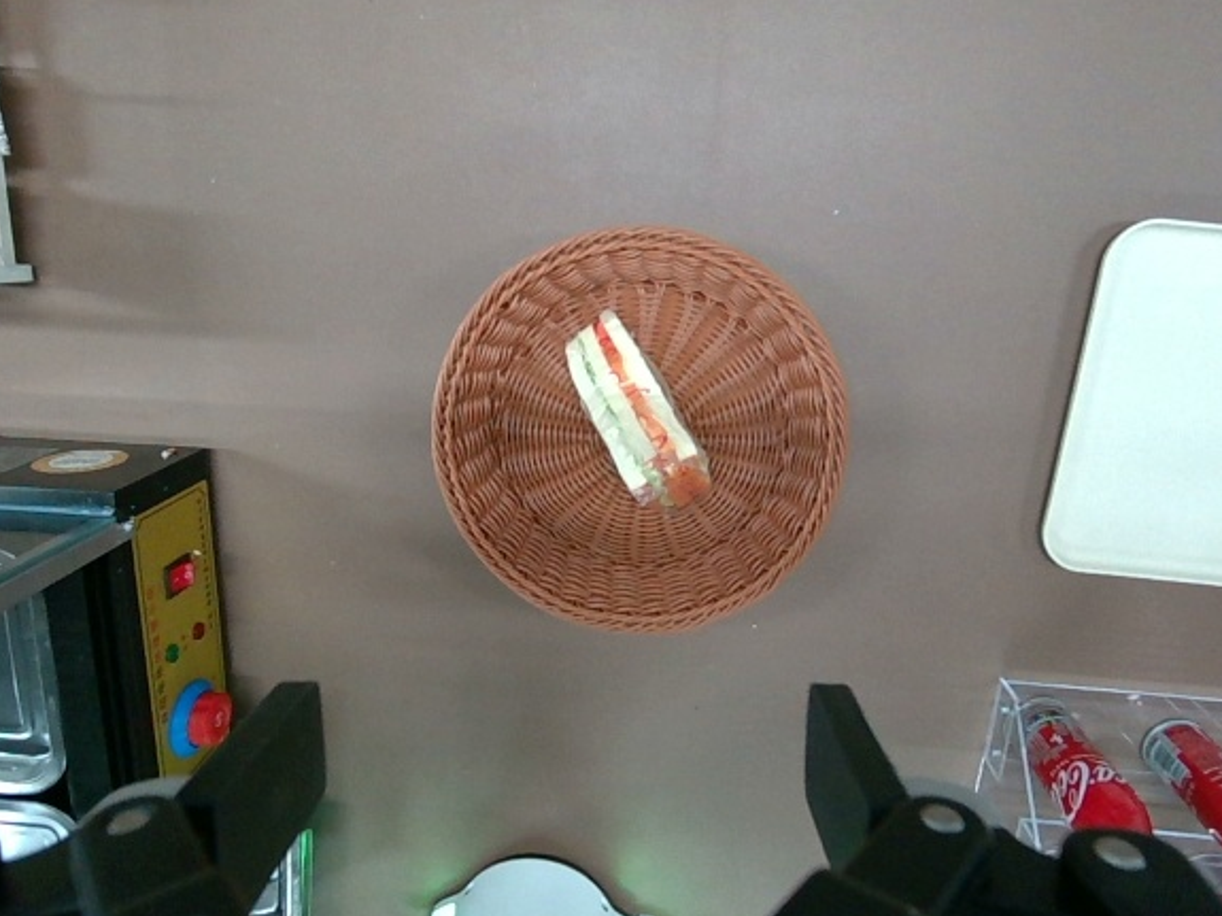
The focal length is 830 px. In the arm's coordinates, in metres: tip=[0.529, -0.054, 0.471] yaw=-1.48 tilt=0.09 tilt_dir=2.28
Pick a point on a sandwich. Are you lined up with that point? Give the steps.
Sandwich: at (636, 413)
Going straight down, the gripper lands at: (651, 385)
Error right in the image ≈ -0.009 m
Error up in the image ≈ -0.016 m
Image right, in the arm's axes = (cos(yaw), sin(yaw)) = (cos(-1.48), sin(-1.48)) = (0.091, -0.996)
Image up, in the arm's axes = (-sin(yaw), cos(yaw)) = (0.996, 0.091)
Move = error right · image right + error up · image up = -0.009 · (0.091, -0.996) + (-0.016) · (0.996, 0.091) = (-0.017, 0.008) m
Goal = tip + move = (0.529, -0.054) + (-0.017, 0.008) = (0.512, -0.046) m
Length of the move = √((-0.017)² + 0.008²) = 0.019 m
Lined up (within 0.02 m)? 0.019 < 0.02, so yes
